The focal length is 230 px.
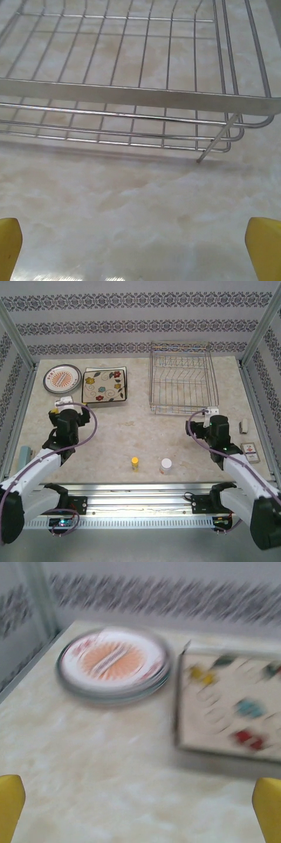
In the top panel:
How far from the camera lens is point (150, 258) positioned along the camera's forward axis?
18.1cm

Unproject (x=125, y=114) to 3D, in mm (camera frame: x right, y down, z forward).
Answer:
(-11, -19, 170)

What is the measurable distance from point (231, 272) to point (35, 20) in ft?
1.377

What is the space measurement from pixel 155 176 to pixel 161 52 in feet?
0.588

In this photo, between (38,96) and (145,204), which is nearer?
(38,96)

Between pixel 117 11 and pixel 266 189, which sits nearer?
pixel 266 189

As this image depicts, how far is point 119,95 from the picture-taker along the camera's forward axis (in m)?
0.137

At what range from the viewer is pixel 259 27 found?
13.33 inches

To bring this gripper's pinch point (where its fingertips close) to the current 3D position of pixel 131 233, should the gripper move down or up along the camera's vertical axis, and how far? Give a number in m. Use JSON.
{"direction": "down", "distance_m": 0.042}

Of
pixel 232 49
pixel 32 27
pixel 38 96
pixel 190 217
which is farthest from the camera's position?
pixel 32 27

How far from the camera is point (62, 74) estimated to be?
293 mm

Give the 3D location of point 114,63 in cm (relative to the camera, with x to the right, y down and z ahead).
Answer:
(-3.4, -10.0, 30.1)

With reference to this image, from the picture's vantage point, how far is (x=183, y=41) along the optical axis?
12.79 inches

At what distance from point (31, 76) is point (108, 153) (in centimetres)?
15.8

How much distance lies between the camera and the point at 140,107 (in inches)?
10.31

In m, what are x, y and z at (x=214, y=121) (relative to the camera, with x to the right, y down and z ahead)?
(0.053, -0.014, 0.167)

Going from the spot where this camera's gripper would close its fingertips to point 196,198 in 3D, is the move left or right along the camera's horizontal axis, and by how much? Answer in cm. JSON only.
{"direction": "right", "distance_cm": 5.2}

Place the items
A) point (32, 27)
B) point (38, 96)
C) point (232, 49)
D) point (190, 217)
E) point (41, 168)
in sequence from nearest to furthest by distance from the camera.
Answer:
point (38, 96) → point (190, 217) → point (41, 168) → point (232, 49) → point (32, 27)

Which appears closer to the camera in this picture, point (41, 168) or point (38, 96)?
point (38, 96)

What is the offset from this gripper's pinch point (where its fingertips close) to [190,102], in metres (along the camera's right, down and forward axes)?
(0.032, -0.059, 0.044)

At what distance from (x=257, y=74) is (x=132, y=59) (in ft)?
0.517

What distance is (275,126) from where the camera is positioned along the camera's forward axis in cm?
24.7

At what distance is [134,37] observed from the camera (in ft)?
1.085

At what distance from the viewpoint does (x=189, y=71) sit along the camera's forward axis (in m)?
0.292

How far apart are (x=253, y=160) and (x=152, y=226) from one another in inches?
4.60

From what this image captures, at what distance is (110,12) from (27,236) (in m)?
0.342

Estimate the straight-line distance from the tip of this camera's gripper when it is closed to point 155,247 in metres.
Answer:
0.106
